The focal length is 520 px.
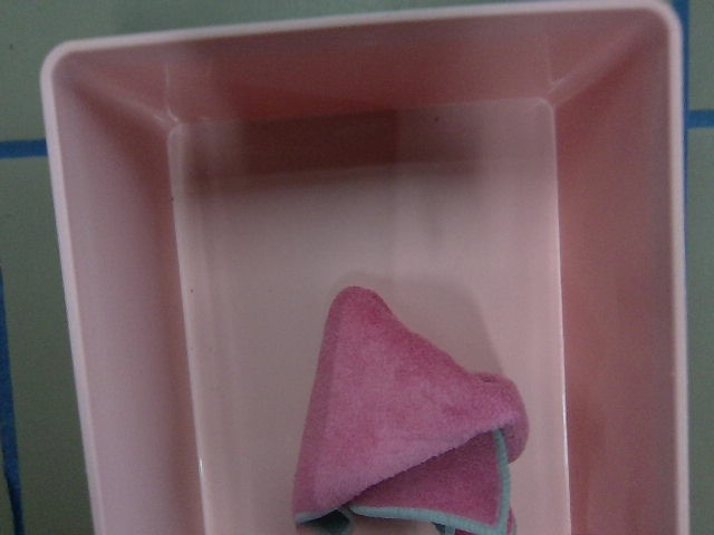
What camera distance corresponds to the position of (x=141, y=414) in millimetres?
250

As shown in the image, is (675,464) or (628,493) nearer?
(675,464)

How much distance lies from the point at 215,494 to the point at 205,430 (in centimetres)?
4.0

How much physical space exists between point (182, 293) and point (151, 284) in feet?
0.115

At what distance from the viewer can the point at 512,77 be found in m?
0.260

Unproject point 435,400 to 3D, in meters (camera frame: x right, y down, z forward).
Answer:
(0.036, 0.062, 0.238)

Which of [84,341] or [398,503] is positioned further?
[398,503]

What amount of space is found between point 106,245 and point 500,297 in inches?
8.29

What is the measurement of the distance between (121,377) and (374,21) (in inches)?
7.32

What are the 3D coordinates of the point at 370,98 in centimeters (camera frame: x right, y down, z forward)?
(0.7, -9.0, 27.7)

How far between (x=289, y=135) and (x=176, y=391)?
0.159 metres

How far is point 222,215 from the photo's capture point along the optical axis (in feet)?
0.985

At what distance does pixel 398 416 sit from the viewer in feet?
0.806

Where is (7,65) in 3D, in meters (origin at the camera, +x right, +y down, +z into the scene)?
(-0.203, -0.116, 0.297)

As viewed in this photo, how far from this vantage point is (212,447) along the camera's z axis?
310 millimetres

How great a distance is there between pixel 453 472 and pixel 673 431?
0.104 meters

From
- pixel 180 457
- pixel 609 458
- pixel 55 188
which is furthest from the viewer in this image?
pixel 180 457

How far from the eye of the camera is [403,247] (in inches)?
11.87

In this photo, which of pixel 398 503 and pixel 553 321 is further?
pixel 553 321

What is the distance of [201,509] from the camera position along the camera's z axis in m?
0.312

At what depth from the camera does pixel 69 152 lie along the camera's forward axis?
0.206 meters

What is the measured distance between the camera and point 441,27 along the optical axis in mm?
200

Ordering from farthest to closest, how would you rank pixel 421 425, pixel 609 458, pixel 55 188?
pixel 609 458 > pixel 421 425 > pixel 55 188
